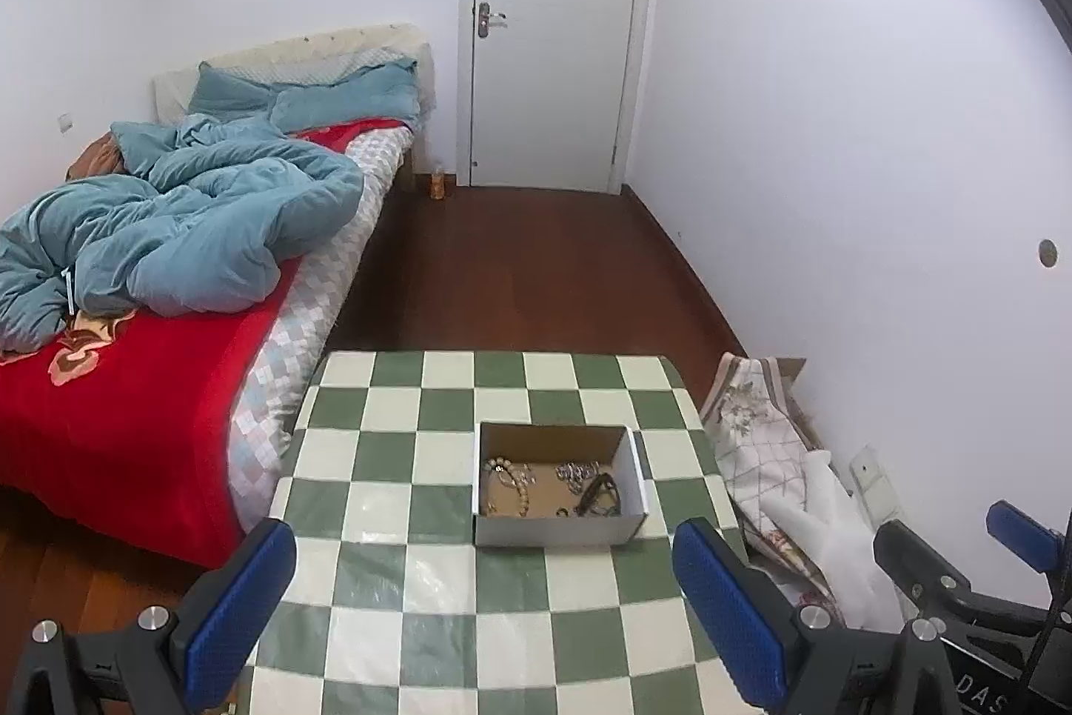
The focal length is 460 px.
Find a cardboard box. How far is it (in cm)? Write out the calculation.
Position in the image: (543, 447)
Edges: (559, 547), (560, 425)
Span in the image = sqrt((560 - 559)^2 + (547 - 425)^2) = 122 px
Real span: about 14.1 cm
Distance = focal length * real span / span in the image = 460 * 14.1 / 122 = 53.2 cm
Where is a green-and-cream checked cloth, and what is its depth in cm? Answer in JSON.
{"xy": [415, 654], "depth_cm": 38.8}
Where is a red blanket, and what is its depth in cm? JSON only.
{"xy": [111, 423], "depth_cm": 50.9}
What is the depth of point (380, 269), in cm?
172.0
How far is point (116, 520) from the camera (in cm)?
59.9
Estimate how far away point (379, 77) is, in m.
1.73
